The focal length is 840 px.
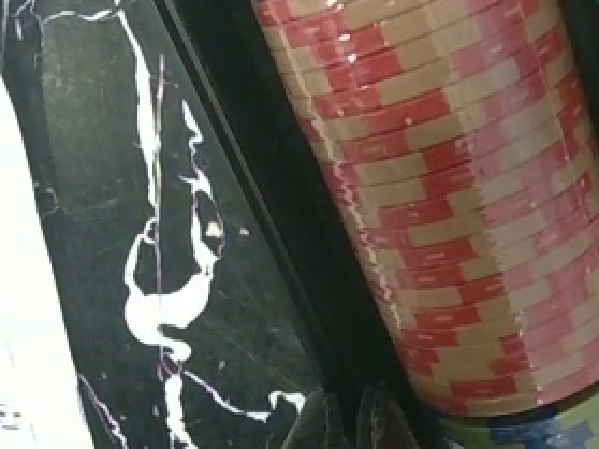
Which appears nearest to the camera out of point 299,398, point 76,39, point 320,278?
point 320,278

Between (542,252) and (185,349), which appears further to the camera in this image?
(185,349)

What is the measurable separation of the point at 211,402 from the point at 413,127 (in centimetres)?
11.3

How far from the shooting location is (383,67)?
0.10 meters

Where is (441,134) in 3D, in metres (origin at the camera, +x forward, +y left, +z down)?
(0.107, -0.018, -0.011)

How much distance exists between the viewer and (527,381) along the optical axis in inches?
4.69

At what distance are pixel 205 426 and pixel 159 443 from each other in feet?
0.05

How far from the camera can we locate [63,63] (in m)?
0.17

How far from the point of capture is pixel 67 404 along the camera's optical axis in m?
0.21

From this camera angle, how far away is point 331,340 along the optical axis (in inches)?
5.31

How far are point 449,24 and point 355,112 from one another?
1.6 centimetres

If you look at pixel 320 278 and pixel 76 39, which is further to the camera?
pixel 76 39

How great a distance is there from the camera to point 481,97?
0.346 feet

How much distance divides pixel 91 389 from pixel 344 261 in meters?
0.10

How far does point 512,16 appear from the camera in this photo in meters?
0.10

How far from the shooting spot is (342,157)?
4.54 inches

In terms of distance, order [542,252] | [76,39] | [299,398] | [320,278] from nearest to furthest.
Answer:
[542,252] < [320,278] < [76,39] < [299,398]

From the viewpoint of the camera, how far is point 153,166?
175 mm

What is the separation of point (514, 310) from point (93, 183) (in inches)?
3.92

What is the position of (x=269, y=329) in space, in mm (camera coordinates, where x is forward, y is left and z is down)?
(186, 6, 23)

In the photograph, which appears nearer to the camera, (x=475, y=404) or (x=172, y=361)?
(x=475, y=404)

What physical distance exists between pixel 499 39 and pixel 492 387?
0.05 meters

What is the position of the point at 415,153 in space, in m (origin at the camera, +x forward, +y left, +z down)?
(0.109, -0.015, -0.009)
